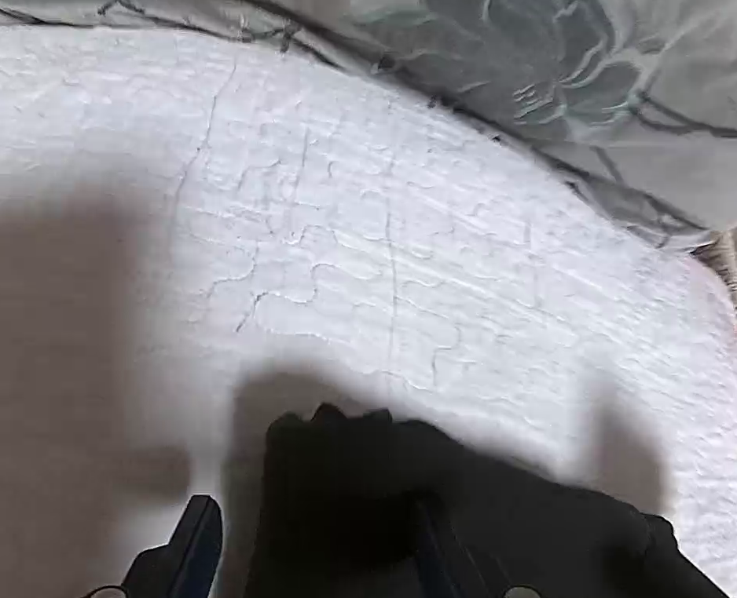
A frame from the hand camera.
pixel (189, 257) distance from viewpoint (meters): 0.173
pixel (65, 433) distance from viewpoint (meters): 0.126
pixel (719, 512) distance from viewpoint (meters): 0.276
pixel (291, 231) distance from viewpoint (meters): 0.199
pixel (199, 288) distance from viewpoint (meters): 0.169
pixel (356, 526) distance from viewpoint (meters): 0.120
